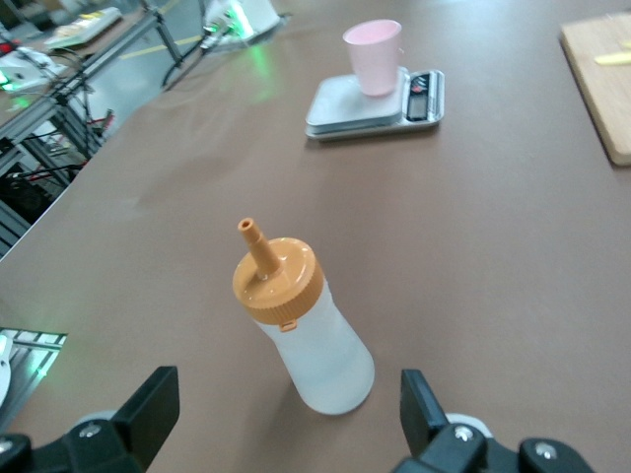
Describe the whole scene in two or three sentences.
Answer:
A brown tabletop is seen from above, with a white squeeze bottle with an orange cap standing between two black gripper fingers. Farther back, a pink cup sits on a silver scale, and a wooden board with something yellow on it is at the right. Metal framing and cables are visible beyond the table at the upper left.
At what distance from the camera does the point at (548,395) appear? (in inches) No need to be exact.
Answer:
Approx. 11 in
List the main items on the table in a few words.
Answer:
Squeeze bottle, pink cup, scale, wooden board
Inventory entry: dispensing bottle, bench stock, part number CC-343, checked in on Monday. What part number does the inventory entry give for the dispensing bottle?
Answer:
The part number given is CC-343.
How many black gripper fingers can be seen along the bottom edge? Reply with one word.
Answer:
Two
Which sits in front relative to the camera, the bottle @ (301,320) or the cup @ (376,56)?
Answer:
The bottle
